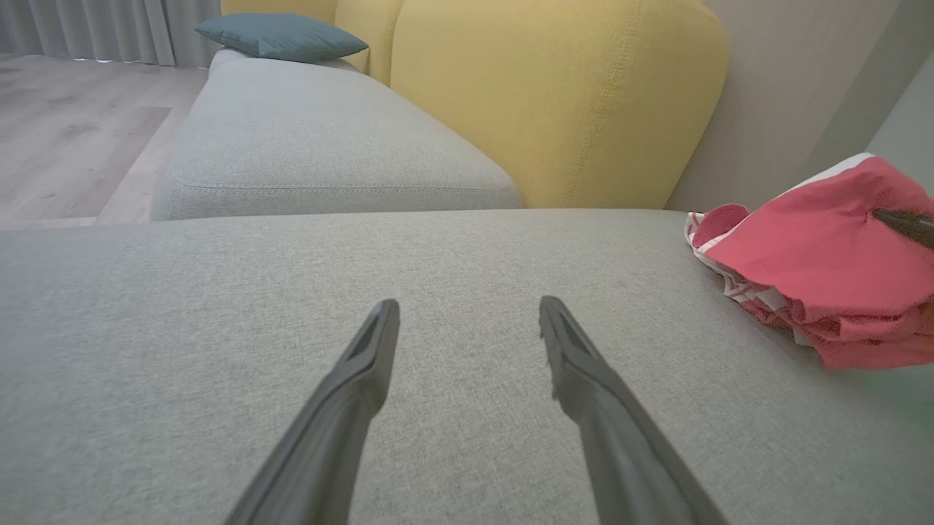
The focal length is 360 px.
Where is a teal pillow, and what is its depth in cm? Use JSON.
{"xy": [283, 37], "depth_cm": 124.2}
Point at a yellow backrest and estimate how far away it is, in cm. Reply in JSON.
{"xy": [575, 84], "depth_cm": 57.2}
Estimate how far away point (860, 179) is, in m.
0.262
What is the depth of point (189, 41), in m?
2.563
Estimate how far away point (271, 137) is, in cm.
51.8
